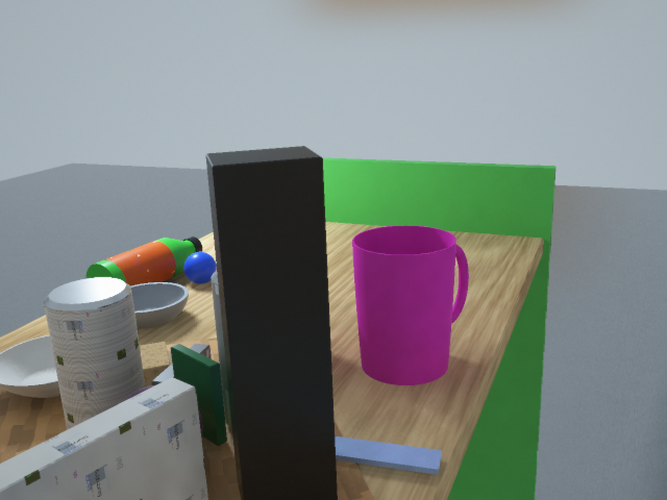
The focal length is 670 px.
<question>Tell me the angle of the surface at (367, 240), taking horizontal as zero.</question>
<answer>89°.</answer>
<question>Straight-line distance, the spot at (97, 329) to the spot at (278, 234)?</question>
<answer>20 cm.</answer>
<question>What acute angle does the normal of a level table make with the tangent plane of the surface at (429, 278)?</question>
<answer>2°.</answer>
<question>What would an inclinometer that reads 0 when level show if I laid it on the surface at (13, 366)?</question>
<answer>44°.</answer>
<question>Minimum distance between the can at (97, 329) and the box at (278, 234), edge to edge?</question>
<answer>11 cm.</answer>
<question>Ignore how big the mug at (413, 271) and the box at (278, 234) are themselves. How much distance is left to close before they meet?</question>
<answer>13 cm.</answer>
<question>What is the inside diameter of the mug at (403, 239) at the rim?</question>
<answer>9 cm.</answer>
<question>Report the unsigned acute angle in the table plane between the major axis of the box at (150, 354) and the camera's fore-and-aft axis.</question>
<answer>18°.</answer>
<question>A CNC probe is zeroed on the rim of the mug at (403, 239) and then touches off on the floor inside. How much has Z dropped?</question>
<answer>13 cm.</answer>
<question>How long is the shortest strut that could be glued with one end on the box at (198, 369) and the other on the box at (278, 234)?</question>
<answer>5 cm.</answer>
